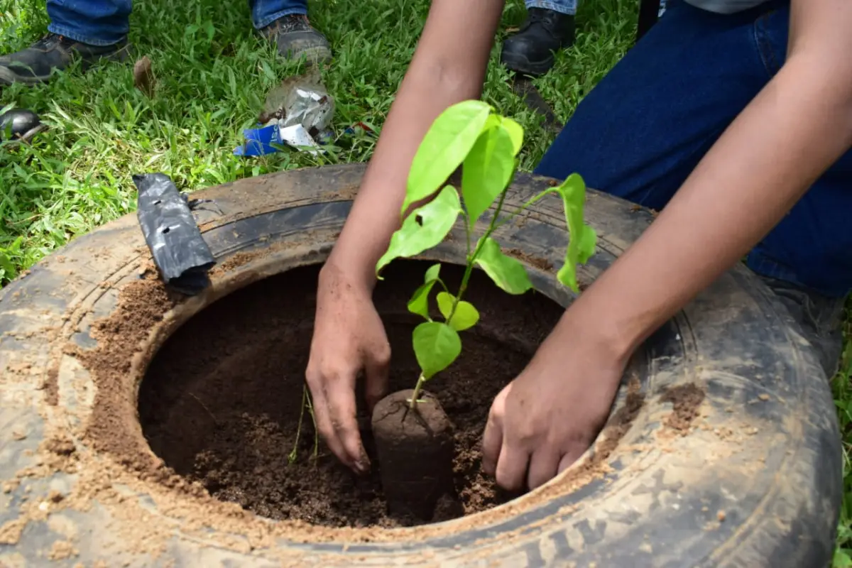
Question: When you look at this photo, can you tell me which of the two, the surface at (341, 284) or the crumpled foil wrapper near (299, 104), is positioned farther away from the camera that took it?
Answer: crumpled foil wrapper near (299, 104)

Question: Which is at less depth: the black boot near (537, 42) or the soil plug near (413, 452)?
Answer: soil plug

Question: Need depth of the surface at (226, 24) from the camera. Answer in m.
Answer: 2.237

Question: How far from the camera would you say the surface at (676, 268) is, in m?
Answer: 1.035

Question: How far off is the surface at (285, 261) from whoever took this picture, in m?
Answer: 1.196

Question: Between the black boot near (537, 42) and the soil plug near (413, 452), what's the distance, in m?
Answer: 1.205

